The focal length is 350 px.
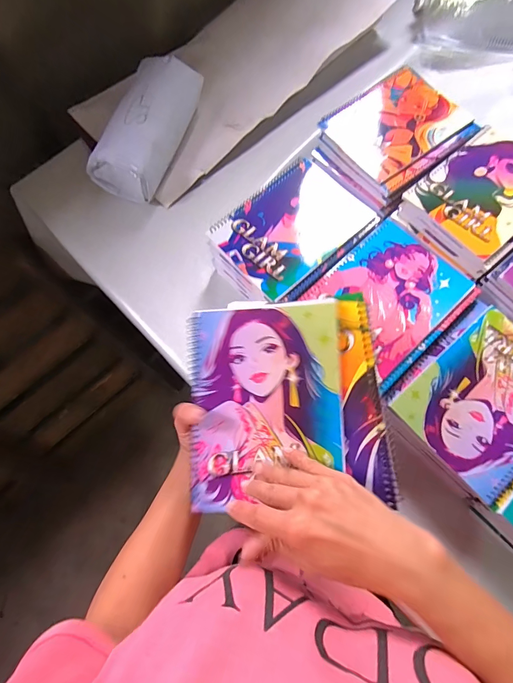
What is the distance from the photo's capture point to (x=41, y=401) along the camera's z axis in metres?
1.03

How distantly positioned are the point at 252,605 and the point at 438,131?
64.8 cm

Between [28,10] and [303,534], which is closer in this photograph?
[303,534]

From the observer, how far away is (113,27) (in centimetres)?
65.1

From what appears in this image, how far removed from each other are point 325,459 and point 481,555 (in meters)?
0.29

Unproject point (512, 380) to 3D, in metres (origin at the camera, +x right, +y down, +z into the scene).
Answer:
(0.311, 0.048, 0.425)

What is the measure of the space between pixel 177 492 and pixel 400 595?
229 millimetres

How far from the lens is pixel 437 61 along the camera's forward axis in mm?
676

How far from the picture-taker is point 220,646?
0.20 meters

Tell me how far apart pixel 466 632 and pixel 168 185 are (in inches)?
26.27

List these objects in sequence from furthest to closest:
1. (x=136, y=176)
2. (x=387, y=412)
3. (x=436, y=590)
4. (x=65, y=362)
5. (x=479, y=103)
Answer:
1. (x=65, y=362)
2. (x=479, y=103)
3. (x=136, y=176)
4. (x=387, y=412)
5. (x=436, y=590)

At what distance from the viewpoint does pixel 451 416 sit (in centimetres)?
41.7

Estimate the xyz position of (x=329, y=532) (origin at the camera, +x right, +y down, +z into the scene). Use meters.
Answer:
(0.051, 0.132, 0.242)

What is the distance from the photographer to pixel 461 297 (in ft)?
1.48

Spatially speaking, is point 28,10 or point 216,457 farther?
point 28,10

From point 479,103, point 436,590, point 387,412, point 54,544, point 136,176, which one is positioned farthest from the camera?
point 54,544

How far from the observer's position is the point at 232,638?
0.21 meters

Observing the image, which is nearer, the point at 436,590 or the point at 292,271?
the point at 436,590

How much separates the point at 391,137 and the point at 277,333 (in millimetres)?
404

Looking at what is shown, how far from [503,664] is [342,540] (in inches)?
4.72

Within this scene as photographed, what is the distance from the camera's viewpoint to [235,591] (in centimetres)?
24.3

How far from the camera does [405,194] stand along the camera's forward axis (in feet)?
1.65

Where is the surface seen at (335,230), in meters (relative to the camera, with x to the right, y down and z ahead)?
(0.112, -0.158, 0.496)
